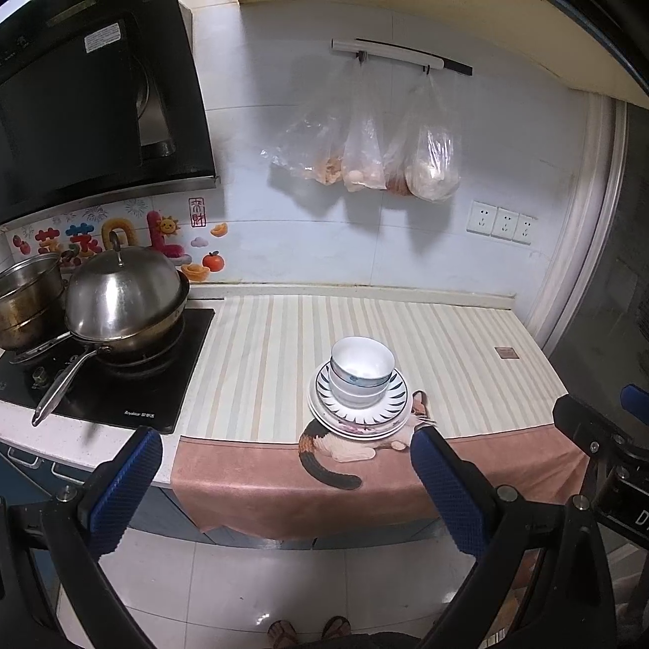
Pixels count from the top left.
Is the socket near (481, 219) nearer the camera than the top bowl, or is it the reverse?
the top bowl

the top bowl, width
111 millimeters

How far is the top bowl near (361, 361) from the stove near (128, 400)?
470 millimeters

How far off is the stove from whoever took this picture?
571 millimeters

